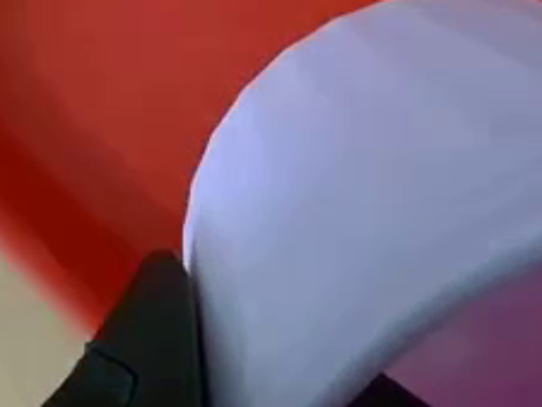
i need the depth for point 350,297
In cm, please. 7.0 cm
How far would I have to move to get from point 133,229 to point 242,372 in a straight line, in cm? 16.1 cm
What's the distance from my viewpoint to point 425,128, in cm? 8.8 cm
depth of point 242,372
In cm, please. 7.1 cm
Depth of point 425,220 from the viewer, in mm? 73 mm
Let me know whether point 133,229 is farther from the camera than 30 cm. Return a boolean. false
